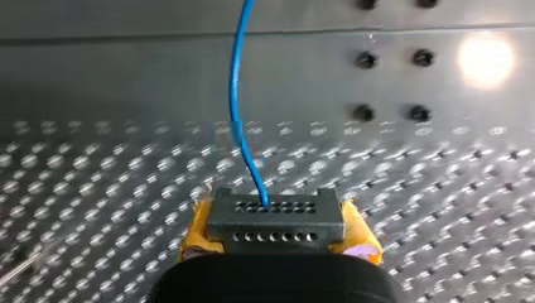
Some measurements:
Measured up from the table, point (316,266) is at 15.4 centimetres.
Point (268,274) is 15.8 centimetres above the table.
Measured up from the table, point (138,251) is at 0.0 centimetres.
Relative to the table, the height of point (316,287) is 16.0 centimetres.
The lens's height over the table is 22.5 centimetres.
